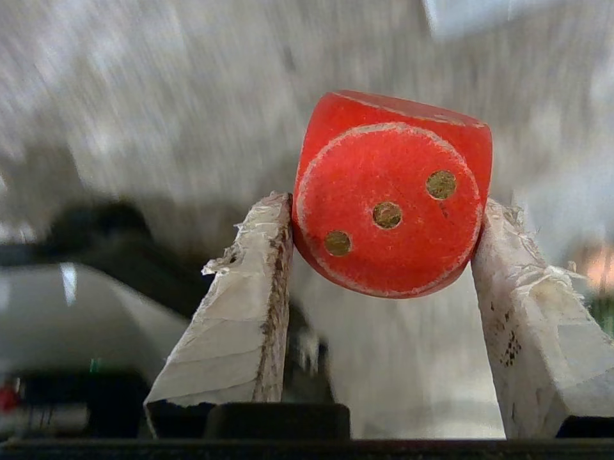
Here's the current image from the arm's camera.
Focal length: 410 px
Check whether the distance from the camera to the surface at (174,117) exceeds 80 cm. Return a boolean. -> false
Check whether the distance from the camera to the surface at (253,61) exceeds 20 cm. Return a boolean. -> true
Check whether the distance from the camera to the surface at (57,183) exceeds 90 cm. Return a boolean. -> false
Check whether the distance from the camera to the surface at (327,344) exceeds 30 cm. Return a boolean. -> true
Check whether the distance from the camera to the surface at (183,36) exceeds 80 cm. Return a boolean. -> false
